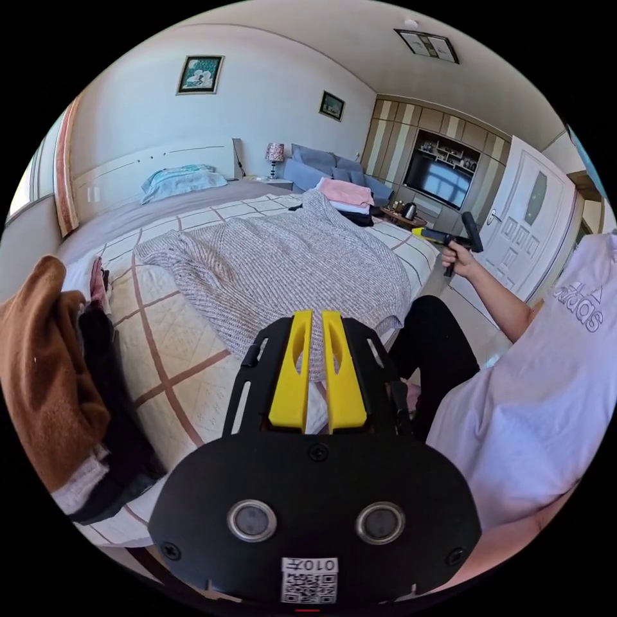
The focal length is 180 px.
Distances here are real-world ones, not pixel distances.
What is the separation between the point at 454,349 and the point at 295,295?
0.49 meters

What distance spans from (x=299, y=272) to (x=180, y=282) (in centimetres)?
26.7

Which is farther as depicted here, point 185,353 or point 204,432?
point 185,353

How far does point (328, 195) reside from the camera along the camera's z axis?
81.7cm

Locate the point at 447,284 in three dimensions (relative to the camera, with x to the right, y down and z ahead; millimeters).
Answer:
(1949, -434, 2110)

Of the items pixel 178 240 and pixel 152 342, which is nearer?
pixel 152 342

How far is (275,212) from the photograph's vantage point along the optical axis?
826mm

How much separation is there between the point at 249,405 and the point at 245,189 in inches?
65.54

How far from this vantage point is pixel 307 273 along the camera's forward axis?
1.419 ft

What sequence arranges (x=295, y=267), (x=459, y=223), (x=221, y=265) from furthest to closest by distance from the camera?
(x=459, y=223)
(x=295, y=267)
(x=221, y=265)

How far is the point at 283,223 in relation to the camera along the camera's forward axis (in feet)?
2.17

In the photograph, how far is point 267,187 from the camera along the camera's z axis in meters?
1.37

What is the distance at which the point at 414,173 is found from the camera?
9.093ft

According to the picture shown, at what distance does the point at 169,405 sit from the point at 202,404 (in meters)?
0.05

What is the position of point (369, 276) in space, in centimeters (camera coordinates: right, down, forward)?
(16.2, -10.5, 47.4)

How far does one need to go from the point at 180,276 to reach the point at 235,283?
11.4 cm

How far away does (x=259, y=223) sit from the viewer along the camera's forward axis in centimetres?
62.2

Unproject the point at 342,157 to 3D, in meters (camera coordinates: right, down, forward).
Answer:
(0.607, -3.057, 2.681)

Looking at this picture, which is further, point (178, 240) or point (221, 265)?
point (178, 240)

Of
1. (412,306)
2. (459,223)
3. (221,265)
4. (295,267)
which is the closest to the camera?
(221,265)

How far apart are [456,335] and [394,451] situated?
0.61m

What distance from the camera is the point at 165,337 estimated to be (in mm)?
257

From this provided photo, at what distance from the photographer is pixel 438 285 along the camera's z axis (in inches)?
81.29
